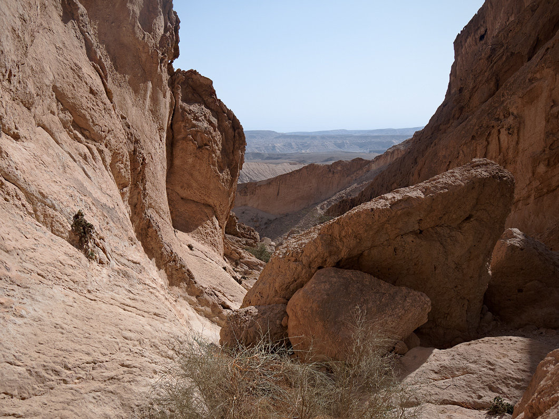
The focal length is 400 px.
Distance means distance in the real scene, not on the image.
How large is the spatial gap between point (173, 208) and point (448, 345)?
7633mm

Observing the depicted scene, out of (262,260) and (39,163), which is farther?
(262,260)

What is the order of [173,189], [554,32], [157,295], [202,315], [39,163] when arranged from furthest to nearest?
[554,32] > [173,189] > [202,315] > [157,295] > [39,163]

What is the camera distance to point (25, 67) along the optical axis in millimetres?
4738

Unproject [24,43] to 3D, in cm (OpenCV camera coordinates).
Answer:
(-300, -196, 468)

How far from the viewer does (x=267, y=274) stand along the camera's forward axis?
5.97m

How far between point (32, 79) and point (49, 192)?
163cm

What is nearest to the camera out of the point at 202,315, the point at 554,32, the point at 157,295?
the point at 157,295

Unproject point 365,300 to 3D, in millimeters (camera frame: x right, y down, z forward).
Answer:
(1030, 1090, 4770)

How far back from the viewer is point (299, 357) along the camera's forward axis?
14.9 feet

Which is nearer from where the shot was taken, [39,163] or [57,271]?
[57,271]

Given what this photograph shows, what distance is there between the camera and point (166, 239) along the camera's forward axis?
8.00 metres

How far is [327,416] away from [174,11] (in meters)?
10.6

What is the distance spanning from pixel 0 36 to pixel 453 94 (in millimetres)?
21386

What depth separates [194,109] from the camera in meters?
11.3

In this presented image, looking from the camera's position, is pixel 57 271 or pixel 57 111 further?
pixel 57 111

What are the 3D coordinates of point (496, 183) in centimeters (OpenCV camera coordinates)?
(312, -38, 572)

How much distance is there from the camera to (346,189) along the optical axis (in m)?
35.1

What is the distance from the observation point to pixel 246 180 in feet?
229

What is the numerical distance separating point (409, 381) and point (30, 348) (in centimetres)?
348

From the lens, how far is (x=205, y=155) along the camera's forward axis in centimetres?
1123

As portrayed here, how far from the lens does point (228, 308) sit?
8039 mm

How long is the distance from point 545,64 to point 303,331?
40.5 feet
